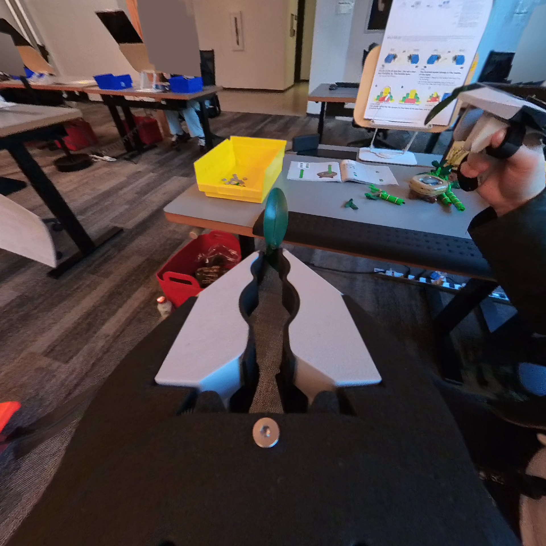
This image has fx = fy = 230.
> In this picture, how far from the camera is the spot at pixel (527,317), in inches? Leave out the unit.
14.6
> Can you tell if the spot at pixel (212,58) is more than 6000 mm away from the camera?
Nope.
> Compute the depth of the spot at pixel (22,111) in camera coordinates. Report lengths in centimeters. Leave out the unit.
125.5
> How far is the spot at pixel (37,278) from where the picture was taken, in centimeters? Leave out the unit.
144.5
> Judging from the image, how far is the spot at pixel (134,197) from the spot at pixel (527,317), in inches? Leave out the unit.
104.3
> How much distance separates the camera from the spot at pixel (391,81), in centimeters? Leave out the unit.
79.6
